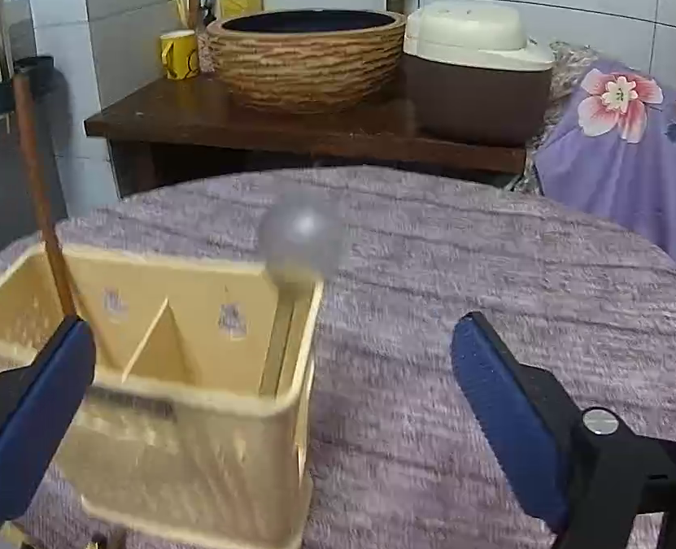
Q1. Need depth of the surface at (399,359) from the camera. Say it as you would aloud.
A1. Three hundred seventy-two millimetres.

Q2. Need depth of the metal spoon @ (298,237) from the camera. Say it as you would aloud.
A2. One hundred ninety-one millimetres.

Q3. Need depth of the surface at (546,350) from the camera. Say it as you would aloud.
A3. Three hundred seventy-one millimetres.

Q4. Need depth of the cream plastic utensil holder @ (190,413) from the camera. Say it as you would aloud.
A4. One hundred fifty-seven millimetres.

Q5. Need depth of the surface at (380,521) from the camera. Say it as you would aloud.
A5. Two hundred sixty-eight millimetres.

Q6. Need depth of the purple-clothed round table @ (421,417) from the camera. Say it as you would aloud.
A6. Three hundred thirty millimetres.

